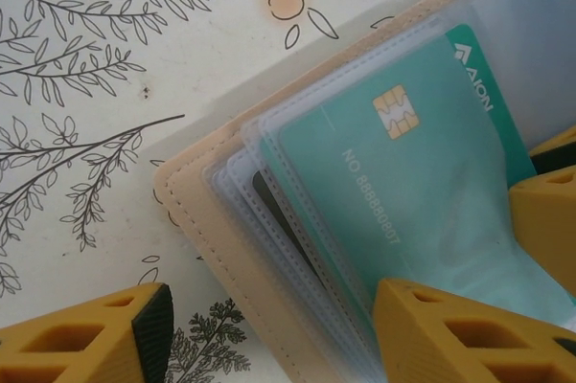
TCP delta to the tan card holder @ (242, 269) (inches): 0.3 left / 0.0 up / 0.4 forward
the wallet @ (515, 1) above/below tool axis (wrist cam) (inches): 2.6 up
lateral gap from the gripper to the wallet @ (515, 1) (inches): 2.7 right
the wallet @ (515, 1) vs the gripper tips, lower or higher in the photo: higher
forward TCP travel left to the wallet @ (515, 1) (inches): 1.8
